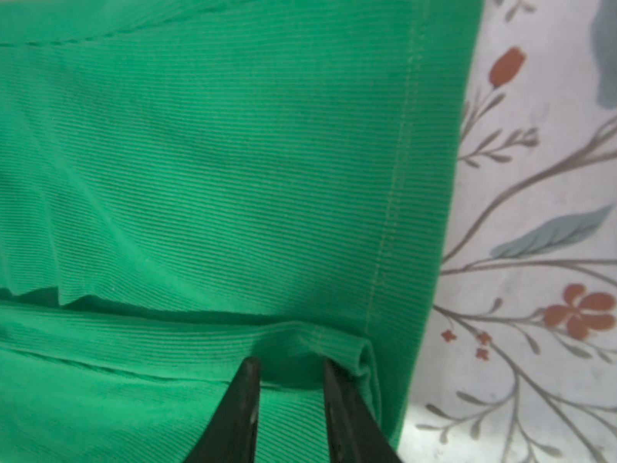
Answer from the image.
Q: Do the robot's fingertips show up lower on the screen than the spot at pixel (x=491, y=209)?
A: Yes.
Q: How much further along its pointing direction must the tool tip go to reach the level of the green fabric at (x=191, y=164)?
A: About 0.031 metres, forward only.
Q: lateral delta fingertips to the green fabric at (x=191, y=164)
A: 0.035 metres left, roughly.
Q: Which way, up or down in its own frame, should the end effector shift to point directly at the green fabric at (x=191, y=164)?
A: The gripper should go up.
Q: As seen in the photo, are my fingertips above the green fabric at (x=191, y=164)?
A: No.
